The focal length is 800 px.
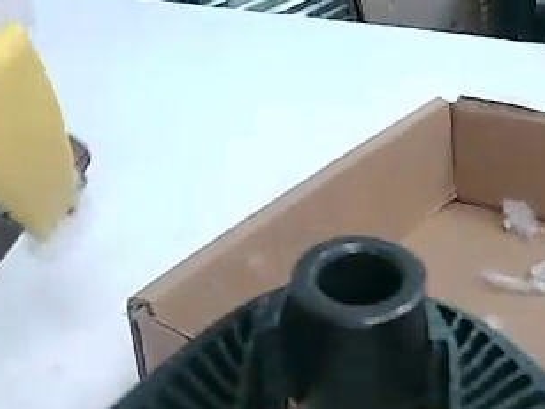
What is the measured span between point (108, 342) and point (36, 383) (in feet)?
0.086

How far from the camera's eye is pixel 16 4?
5.97 inches

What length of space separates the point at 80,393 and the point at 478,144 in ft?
0.587

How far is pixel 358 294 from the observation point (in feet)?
0.418

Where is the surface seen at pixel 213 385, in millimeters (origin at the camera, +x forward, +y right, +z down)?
(110, -8, 24)

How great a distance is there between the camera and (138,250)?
33.7 centimetres

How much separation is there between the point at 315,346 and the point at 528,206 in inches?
9.01

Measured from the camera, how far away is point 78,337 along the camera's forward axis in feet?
0.950

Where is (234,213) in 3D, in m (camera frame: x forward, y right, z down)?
(0.359, -0.017, 0.004)

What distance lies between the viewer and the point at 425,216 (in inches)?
13.21

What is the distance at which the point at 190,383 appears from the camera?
109 mm

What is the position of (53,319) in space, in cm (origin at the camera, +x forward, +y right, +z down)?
(30.0, -7.7, 4.1)

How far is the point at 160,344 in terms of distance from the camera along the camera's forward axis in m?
0.227

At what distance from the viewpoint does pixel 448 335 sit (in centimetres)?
11.6

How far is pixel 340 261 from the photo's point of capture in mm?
123

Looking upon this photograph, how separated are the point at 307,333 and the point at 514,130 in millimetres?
224
